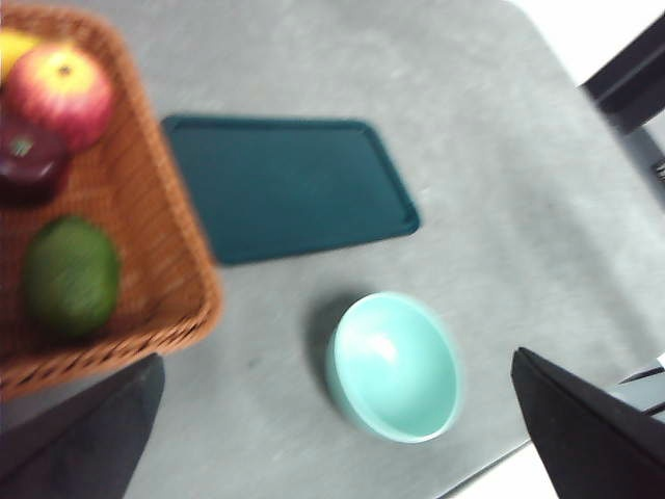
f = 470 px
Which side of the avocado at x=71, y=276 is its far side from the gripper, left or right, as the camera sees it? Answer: left
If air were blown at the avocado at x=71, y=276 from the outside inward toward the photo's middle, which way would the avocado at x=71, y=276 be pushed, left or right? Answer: right
